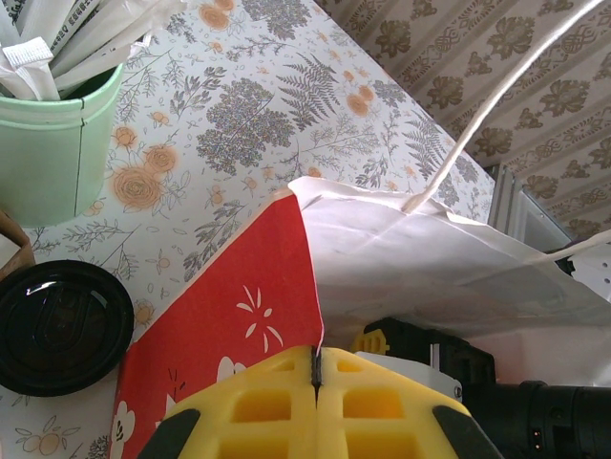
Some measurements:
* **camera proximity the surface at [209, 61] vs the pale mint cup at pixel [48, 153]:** the pale mint cup at pixel [48, 153]
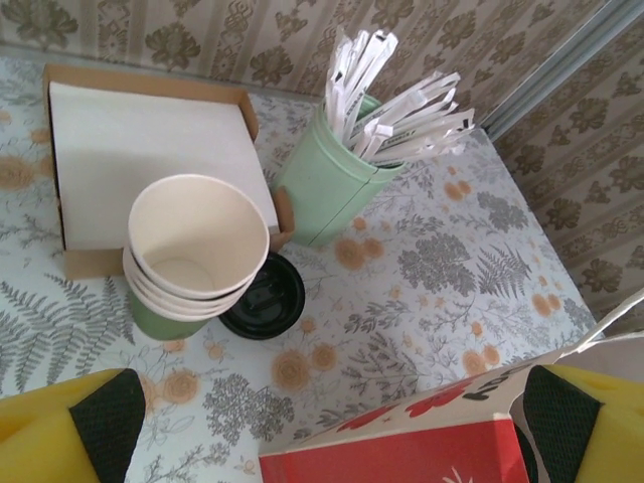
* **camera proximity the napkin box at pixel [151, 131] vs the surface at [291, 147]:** the napkin box at pixel [151, 131]
